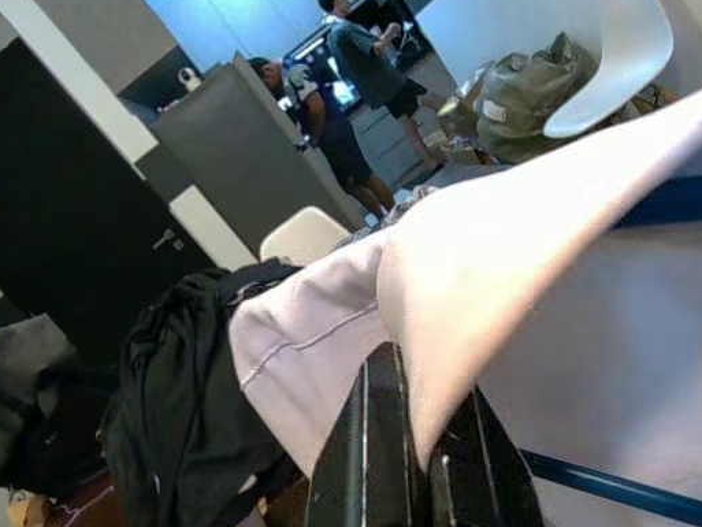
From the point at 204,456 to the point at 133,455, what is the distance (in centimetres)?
11.3

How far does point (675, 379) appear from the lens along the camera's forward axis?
0.355ft

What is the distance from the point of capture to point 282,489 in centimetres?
58.1

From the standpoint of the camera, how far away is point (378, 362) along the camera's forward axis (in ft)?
0.293

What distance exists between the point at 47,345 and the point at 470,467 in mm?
1097

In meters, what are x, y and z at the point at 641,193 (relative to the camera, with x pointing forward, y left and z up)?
(0.066, -0.035, 0.008)

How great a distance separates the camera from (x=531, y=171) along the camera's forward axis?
0.081 meters

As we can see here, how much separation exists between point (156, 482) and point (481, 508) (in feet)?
2.066

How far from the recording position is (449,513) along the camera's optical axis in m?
0.063

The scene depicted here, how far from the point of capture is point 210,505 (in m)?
0.562

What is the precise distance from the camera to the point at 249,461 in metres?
0.575

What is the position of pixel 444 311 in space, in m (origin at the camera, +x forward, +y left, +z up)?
(0.076, -0.013, -0.007)

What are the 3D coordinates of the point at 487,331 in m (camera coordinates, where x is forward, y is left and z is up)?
(0.069, -0.017, -0.009)

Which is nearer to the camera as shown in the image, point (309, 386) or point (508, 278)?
point (508, 278)

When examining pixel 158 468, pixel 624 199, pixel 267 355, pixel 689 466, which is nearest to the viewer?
pixel 624 199

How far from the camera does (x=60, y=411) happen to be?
1020 millimetres

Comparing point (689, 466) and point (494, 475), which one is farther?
point (689, 466)

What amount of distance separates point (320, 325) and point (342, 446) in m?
0.070

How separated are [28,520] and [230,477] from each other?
2.144 ft

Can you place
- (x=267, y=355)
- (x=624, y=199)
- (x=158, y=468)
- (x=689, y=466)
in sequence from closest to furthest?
(x=624, y=199) → (x=689, y=466) → (x=267, y=355) → (x=158, y=468)

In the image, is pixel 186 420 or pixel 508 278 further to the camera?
pixel 186 420

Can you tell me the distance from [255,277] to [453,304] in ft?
2.235

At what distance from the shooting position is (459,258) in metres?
0.080
